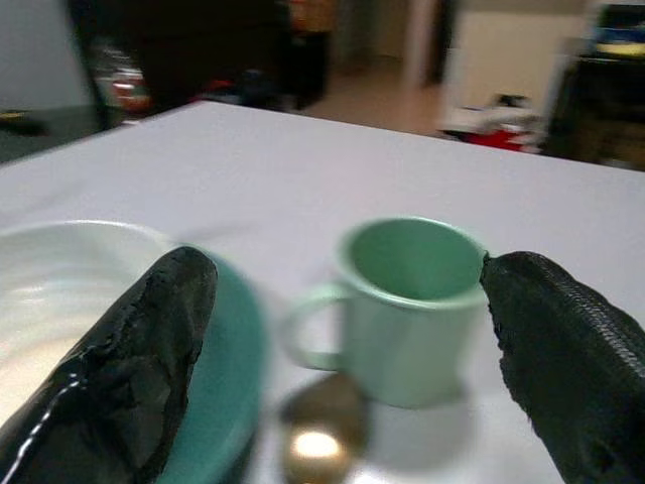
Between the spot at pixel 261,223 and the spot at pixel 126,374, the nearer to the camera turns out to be the spot at pixel 126,374.
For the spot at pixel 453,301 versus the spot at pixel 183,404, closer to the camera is the spot at pixel 183,404.
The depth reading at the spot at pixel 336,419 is 208 mm.
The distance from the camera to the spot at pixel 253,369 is 216 mm.
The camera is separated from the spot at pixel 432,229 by 234 mm.
